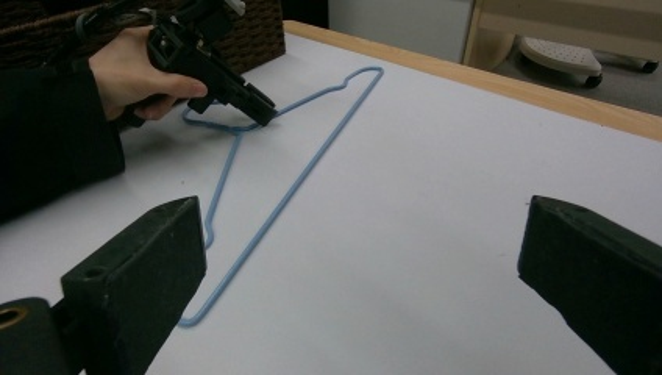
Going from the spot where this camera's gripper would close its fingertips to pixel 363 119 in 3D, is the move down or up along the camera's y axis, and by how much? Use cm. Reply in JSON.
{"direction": "up", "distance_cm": 8.3}

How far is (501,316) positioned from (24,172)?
386mm

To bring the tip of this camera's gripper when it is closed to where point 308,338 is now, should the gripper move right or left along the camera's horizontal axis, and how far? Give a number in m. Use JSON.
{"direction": "left", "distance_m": 0.023}

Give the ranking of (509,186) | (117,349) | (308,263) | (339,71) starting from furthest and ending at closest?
(339,71), (509,186), (308,263), (117,349)

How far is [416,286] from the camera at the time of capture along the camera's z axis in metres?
0.232

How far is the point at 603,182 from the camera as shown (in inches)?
11.57

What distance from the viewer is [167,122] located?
0.404m

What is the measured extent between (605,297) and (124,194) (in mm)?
350

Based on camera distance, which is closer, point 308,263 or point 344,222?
point 308,263

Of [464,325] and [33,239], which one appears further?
[33,239]

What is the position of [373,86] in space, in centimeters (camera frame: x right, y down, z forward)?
(5.6, -13.0, 44.0)

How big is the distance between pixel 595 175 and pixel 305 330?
0.284 meters

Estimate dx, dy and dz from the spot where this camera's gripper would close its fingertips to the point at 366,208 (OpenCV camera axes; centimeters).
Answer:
(2.1, 1.2, 17.4)

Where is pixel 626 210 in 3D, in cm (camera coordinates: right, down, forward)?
(23.7, 1.8, 27.0)

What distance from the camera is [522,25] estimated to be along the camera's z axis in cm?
126.2

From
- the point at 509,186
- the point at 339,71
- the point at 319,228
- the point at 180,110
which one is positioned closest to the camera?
the point at 319,228

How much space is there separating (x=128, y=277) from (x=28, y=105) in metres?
0.306

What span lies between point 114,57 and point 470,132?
1.157 feet

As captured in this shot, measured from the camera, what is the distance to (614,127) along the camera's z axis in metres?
0.379

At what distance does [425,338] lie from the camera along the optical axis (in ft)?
0.676

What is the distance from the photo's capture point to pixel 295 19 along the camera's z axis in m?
1.527

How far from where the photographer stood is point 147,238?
6.9 cm

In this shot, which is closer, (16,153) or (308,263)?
(308,263)

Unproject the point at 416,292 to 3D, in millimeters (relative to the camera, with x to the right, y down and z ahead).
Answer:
(58, 71, 228)

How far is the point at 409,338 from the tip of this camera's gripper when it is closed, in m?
0.133

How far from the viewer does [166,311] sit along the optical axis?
74mm

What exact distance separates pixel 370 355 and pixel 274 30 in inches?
17.93
